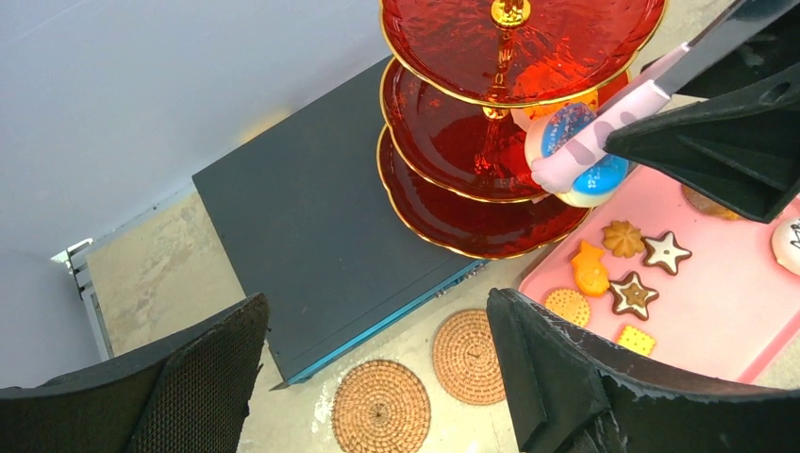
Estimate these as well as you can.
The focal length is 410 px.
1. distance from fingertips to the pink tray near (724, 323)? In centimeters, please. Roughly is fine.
43 centimeters
